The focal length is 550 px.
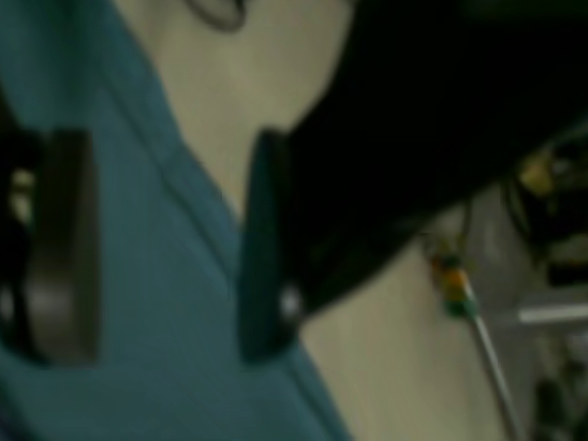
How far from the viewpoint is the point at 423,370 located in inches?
19.41

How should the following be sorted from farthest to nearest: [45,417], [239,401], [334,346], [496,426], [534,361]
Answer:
[534,361] → [496,426] → [334,346] → [239,401] → [45,417]

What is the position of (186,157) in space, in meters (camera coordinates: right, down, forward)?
(-0.050, -0.032, 0.267)

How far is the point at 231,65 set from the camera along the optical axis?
334mm

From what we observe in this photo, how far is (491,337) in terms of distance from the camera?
669 millimetres

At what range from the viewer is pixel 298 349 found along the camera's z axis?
31.8 centimetres

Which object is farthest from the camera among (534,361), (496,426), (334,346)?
(534,361)

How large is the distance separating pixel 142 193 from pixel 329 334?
0.181 meters

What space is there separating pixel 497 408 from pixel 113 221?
55.4cm

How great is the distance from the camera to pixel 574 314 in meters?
0.736

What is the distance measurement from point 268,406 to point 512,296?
599 mm

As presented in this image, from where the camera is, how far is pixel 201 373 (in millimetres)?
236

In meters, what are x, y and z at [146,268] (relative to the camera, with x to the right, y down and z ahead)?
(-0.059, 0.020, 0.222)

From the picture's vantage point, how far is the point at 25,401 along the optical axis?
0.156 meters

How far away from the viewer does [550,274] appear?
3.522 feet

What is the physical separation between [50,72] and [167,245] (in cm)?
8.5

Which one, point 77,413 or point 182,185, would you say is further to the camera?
point 182,185

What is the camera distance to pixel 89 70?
8.64 inches

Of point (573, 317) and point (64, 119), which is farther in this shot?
point (573, 317)

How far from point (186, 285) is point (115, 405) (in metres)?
0.070

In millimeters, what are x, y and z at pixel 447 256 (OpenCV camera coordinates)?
(144, 38, 587)
